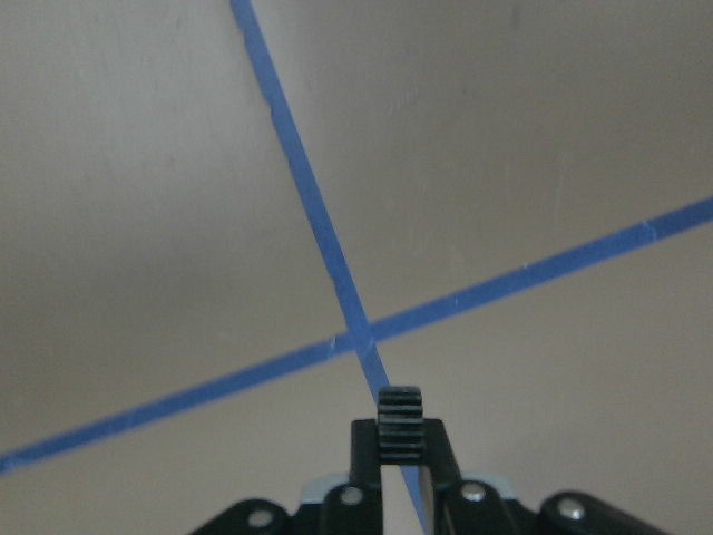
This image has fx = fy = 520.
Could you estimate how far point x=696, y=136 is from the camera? 22.3 cm
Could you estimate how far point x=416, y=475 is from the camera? 25.0 cm
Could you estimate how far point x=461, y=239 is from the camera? 24.1 cm
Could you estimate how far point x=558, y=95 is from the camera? 23.1 cm
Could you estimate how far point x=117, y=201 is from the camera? 26.5 cm
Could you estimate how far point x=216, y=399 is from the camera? 26.3 cm
